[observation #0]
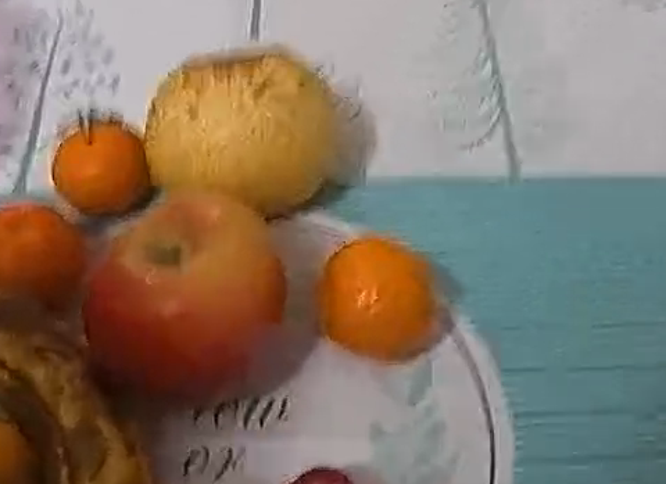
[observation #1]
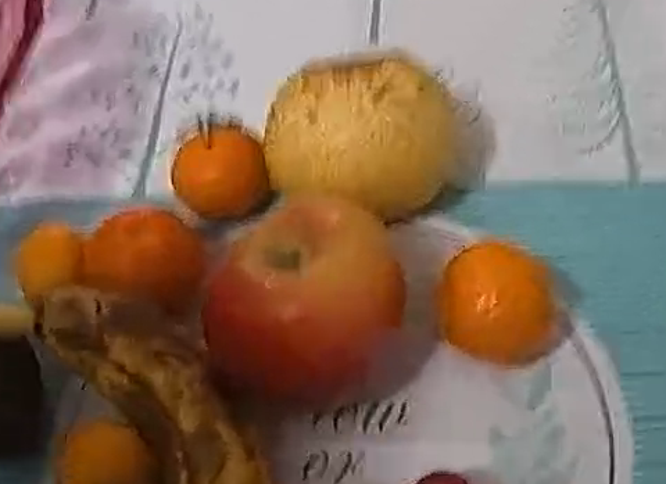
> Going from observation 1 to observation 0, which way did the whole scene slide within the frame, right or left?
left
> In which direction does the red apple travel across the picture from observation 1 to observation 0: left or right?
left
